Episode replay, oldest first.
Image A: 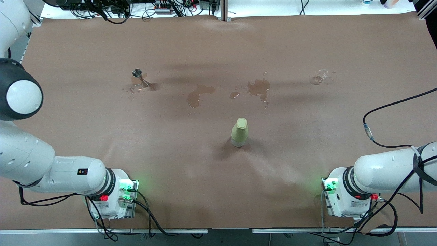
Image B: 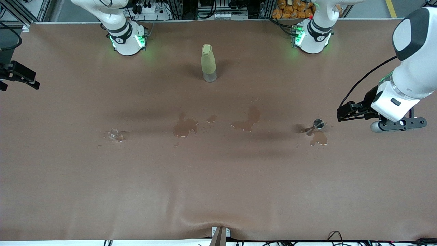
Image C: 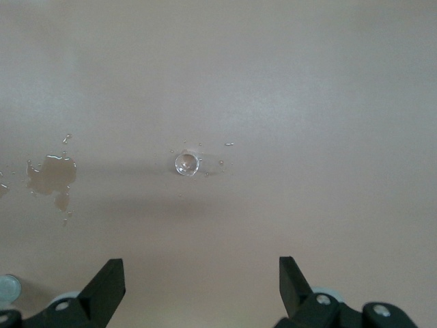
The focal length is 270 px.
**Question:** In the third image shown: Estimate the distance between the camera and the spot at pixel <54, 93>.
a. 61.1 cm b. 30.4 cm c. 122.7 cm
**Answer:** a

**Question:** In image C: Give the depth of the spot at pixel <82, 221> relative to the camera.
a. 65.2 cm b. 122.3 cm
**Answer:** a

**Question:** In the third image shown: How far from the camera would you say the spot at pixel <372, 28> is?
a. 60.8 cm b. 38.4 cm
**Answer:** a

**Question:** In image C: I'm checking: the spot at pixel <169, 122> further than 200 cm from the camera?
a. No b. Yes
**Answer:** a

